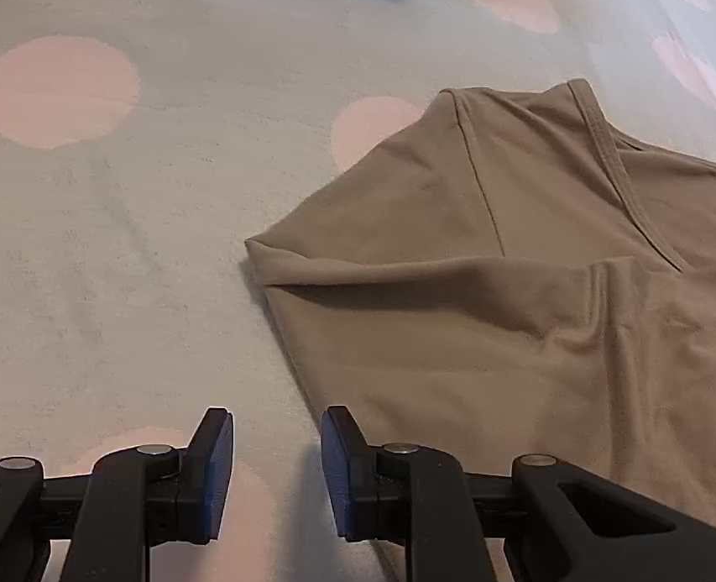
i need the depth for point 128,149 22.1cm.
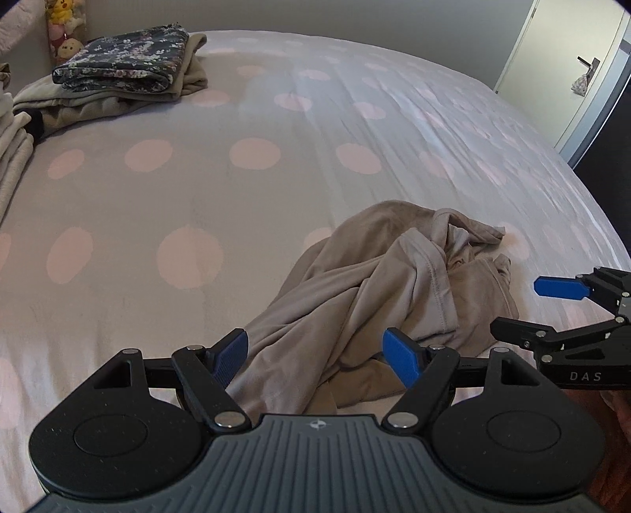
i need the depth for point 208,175 33.2cm.
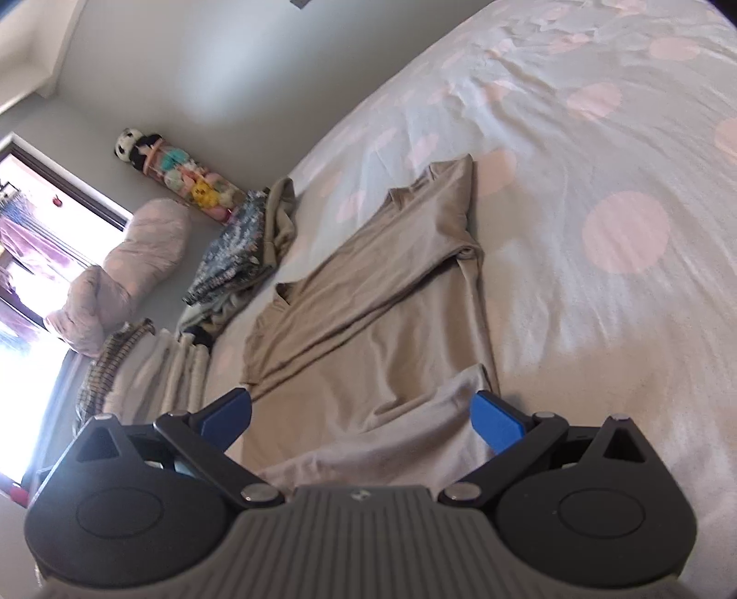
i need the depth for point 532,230 25.4cm.
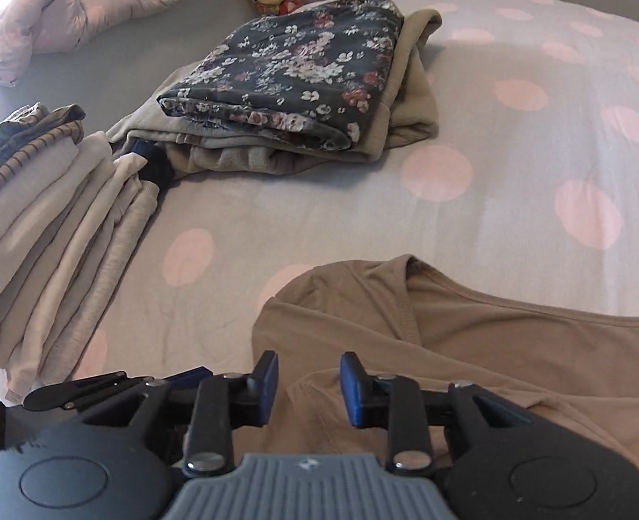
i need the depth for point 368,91 30.9cm.
